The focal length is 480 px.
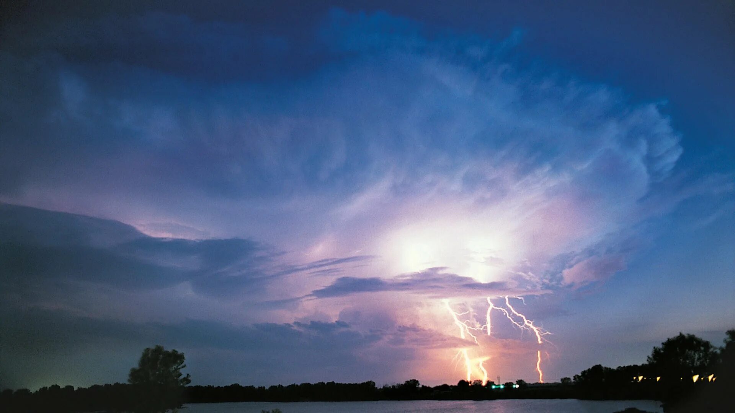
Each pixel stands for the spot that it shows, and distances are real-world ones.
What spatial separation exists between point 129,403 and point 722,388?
80.8 meters

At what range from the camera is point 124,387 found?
72.1 meters

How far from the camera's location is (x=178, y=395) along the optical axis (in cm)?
7206

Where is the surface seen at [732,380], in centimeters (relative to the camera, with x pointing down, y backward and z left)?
(2184, -6009, -4587)

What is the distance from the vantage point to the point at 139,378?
70000 millimetres

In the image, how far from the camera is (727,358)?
233ft

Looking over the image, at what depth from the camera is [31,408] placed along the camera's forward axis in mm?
67500

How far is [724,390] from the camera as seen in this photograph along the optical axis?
195ft

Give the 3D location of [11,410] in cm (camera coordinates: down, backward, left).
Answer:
(2220, -5212, 3878)

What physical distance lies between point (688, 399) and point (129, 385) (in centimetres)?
8780

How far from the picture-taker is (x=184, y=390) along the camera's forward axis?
75.7 metres

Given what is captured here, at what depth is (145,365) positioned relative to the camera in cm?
7044

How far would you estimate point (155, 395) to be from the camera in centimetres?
6950

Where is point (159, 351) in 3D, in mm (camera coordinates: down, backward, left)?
(21660, -71375, 31020)
